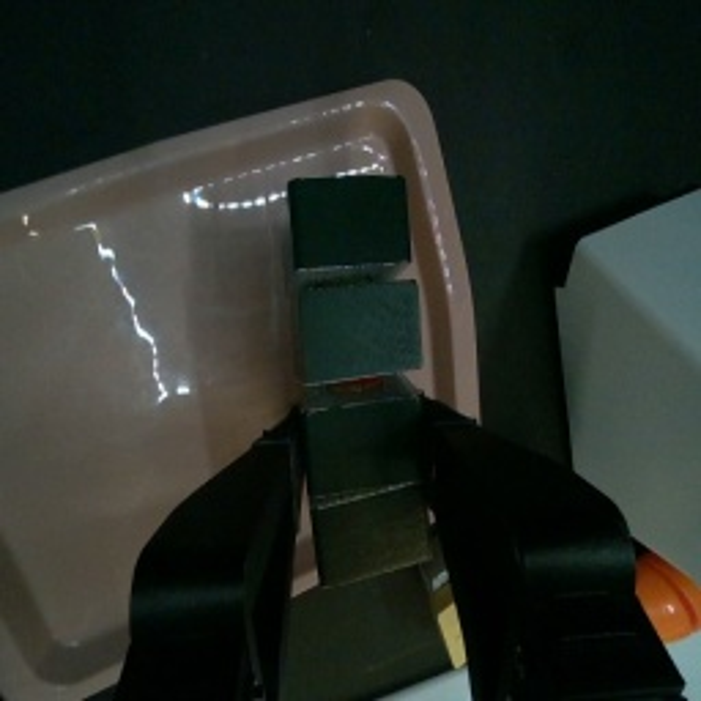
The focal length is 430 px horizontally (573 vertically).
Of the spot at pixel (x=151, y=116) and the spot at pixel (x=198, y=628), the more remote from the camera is the spot at pixel (x=151, y=116).
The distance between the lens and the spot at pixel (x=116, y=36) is 15.9 cm.
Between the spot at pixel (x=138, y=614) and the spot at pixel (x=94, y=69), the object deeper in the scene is the spot at pixel (x=94, y=69).
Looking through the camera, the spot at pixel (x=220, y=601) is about 6.9 cm away.
